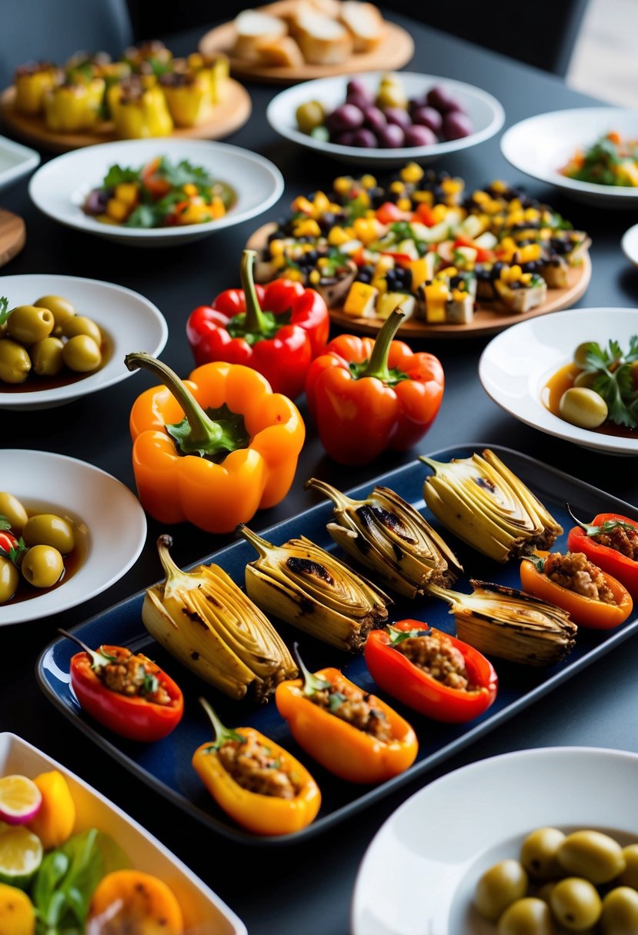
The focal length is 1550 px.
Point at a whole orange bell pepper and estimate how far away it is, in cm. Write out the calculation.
Position in the image: (212, 444)
Endpoints: (131, 410), (293, 477)
Span in the image = √((293 - 131)² + (477 - 410)²) = 175 px
Actual span ≈ 10.6 cm
Depth = focal length · actual span / span in the image = 1550 · 10.6 / 175 = 93.9 cm
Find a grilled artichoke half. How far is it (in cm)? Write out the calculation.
Position in the image: (215, 629)
Endpoints: (157, 547), (277, 683)
Span in the image = √((277 - 157)² + (683 - 547)²) = 181 px
Actual span ≈ 9.7 cm
Depth = focal length · actual span / span in the image = 1550 · 9.7 / 181 = 83.1 cm
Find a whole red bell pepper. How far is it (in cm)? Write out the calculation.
Position in the image: (373, 394)
Endpoints: (319, 435), (433, 354)
Span in the image = √((433 - 319)² + (435 - 354)²) = 140 px
Actual span ≈ 9.0 cm
Depth = focal length · actual span / span in the image = 1550 · 9.0 / 140 = 99.6 cm
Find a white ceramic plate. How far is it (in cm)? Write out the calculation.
Position in the image: (98, 160)
Endpoints: (29, 190), (282, 181)
Span in the image = √((282 - 29)² + (190 - 181)²) = 253 px
Actual span ≈ 20.8 cm
Depth = focal length · actual span / span in the image = 1550 · 20.8 / 253 = 127.4 cm
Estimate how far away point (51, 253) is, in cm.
123.4
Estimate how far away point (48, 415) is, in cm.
104.6
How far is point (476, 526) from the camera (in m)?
0.917
